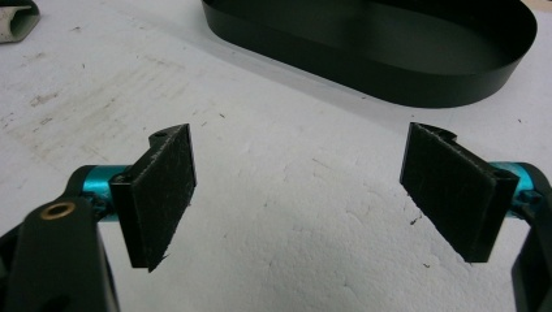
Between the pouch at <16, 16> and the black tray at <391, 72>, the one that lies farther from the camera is the pouch.
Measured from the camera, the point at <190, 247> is 14.9 centimetres away.
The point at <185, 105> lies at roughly 21.6 centimetres from the camera.
